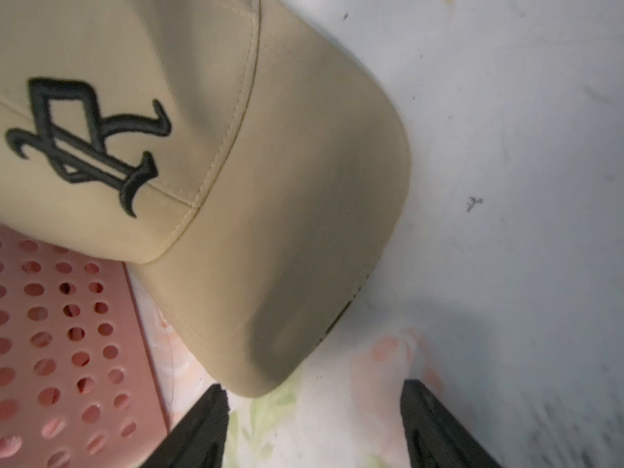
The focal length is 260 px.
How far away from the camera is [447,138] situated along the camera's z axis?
0.332ft

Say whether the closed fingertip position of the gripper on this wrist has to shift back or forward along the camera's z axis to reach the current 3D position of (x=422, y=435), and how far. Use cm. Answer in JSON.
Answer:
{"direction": "back", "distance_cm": 2.1}

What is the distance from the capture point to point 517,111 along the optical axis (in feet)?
0.30

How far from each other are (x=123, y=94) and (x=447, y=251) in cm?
13.0

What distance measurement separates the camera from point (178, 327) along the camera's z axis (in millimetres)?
134

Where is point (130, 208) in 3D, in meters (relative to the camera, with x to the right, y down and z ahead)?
(-0.076, -0.010, 0.109)

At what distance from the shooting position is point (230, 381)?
4.74 inches

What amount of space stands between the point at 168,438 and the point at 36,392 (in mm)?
113

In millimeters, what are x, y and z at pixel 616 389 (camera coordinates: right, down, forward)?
(84, 40, 73)

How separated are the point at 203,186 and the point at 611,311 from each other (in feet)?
0.48

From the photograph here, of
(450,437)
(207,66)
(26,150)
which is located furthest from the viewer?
(207,66)

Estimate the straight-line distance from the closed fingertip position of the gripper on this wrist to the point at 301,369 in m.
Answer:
0.03

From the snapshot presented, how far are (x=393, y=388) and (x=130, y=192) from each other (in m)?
0.13

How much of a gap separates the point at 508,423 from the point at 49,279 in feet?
0.76

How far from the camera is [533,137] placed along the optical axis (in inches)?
3.51

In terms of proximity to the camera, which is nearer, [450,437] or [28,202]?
[450,437]

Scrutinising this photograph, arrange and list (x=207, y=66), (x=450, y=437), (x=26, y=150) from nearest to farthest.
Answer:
1. (x=450, y=437)
2. (x=26, y=150)
3. (x=207, y=66)

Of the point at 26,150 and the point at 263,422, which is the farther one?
the point at 263,422

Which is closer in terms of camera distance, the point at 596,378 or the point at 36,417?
the point at 596,378

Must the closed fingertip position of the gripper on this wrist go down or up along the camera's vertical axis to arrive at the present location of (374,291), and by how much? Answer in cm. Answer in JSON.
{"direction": "up", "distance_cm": 3.2}

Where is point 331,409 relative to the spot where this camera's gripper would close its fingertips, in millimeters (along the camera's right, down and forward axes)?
(9, 16, 17)

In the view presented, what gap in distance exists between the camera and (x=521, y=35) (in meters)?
0.09

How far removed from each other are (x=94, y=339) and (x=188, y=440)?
13.1 cm

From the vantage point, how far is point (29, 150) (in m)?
0.09

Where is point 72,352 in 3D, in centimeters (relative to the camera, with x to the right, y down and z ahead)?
(-13.4, 6.2, 14.3)

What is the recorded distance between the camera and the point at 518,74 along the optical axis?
93 mm

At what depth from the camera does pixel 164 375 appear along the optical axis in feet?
0.55
